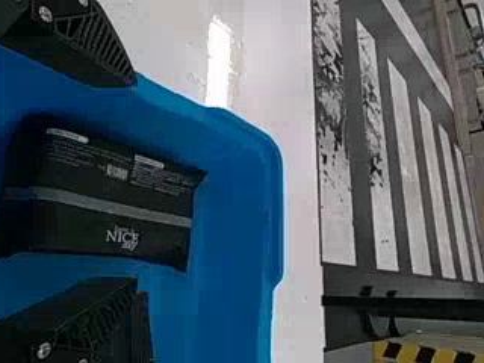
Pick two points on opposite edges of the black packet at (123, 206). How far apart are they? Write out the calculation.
True span: about 12.8 cm
Endpoints: (3, 182), (191, 220)
Span in pixels = sqrt((191 - 3)^2 + (220 - 182)^2) = 192 px
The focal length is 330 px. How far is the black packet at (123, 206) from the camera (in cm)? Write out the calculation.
Distance = focal length * true span / span in pixels = 330 * 12.8 / 192 = 22.0 cm
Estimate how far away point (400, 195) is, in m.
2.951
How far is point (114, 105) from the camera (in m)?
0.210
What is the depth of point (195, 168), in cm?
28.4
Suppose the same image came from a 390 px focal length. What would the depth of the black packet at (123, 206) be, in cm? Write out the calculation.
Distance = focal length * true span / span in pixels = 390 * 12.8 / 192 = 26.0 cm
